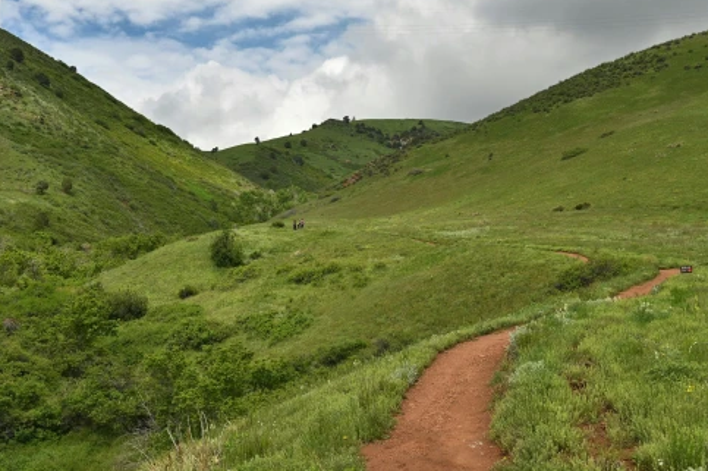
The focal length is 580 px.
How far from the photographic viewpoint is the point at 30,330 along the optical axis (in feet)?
113

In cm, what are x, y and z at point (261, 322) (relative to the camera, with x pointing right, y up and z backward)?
(-516, -497, -3283)

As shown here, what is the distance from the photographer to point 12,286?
1846 inches

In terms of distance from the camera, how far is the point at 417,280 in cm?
3136

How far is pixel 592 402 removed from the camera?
28.1 ft

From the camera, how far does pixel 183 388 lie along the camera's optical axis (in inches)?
934

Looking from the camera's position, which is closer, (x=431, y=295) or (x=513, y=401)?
(x=513, y=401)

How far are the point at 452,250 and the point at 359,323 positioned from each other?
31.8 ft

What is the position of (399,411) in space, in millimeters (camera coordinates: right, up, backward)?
(885, -3398, -10862)

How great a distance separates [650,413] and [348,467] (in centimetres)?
435

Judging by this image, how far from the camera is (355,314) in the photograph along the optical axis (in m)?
29.7

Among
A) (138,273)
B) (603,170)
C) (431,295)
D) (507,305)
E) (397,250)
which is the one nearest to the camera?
(507,305)

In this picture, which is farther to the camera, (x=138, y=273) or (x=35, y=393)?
(x=138, y=273)

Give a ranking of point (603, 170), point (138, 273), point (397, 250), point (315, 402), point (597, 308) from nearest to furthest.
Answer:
point (315, 402) < point (597, 308) < point (397, 250) < point (138, 273) < point (603, 170)

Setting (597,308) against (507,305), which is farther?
(507,305)

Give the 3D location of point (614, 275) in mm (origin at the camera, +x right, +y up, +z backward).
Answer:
(11084, -1706, -23813)

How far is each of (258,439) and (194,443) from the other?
121 centimetres

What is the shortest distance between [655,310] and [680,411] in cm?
680

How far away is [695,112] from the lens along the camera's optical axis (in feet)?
235

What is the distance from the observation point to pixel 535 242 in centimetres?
3468

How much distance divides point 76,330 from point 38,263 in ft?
80.9

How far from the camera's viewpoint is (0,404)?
78.9 ft

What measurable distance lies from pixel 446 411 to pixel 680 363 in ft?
13.6
